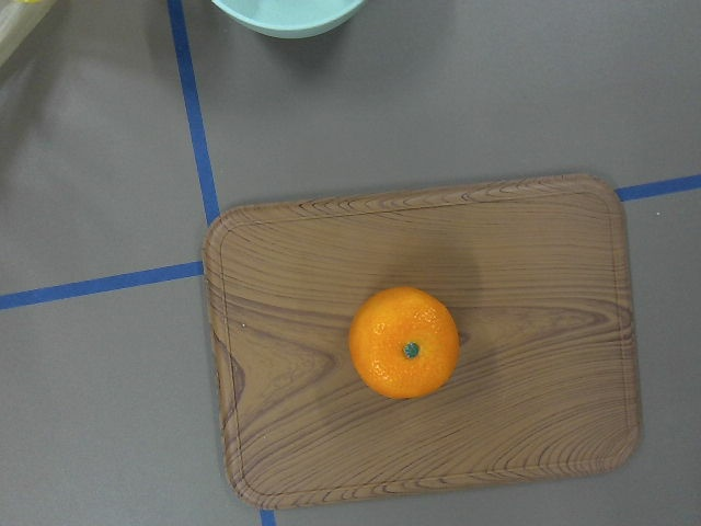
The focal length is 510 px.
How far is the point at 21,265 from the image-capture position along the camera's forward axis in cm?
35.7

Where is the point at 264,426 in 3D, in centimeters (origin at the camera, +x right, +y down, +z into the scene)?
(-6.1, 11.2, 35.6)

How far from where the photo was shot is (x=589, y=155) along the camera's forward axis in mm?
373

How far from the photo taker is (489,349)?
14.22 inches

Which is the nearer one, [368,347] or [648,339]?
[368,347]

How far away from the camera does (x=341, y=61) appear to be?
1.203 feet

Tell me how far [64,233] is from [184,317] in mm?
103

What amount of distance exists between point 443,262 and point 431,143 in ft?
0.29

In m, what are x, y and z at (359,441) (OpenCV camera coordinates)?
(0.006, 0.123, 0.359)

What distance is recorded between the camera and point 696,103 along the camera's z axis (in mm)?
376

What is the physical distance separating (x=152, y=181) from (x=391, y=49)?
7.69 inches

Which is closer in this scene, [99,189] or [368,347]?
[368,347]

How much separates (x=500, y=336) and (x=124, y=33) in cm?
34.2

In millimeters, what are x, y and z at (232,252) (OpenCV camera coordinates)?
(-82, -9, 353)

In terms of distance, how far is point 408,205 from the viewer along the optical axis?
14.07 inches

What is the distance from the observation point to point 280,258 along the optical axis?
1.163 ft

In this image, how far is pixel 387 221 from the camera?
35.7 cm

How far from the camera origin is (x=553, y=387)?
363mm

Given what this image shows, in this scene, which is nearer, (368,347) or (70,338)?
(368,347)

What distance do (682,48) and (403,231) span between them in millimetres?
252

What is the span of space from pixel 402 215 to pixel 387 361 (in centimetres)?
10.6
